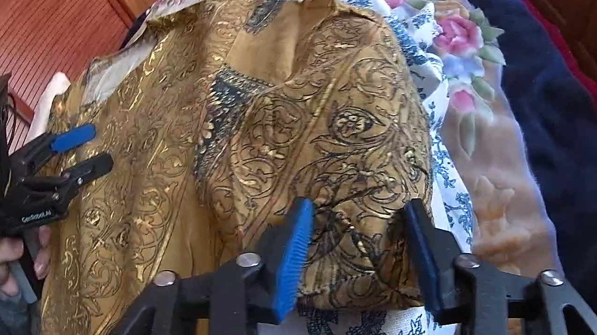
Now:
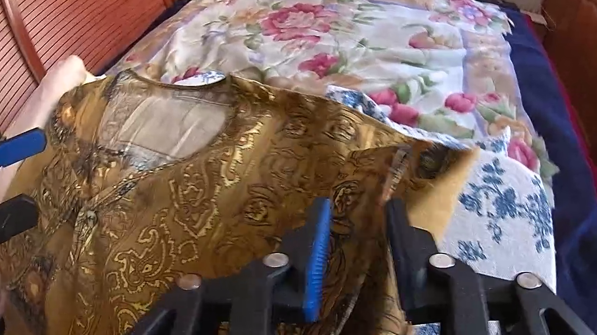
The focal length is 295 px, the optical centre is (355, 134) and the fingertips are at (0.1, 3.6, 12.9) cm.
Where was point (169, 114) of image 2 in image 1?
[121, 66]
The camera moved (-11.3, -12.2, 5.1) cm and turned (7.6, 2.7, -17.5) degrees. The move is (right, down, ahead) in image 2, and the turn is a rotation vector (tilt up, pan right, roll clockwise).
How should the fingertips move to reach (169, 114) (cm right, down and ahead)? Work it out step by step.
Same point in image 1: (121, 66)
Lens distortion: too large to triangulate
Estimated depth ≈ 24.5 cm
Right of the camera ≈ -18.1 cm
Down from the camera ≈ -2.0 cm
Offset = (right, down, depth) - fingertips = (-18.1, -2.0, 24.5) - (0.1, 3.6, 12.9) = (-18.2, -5.6, 11.6) cm
Between the fingers? no
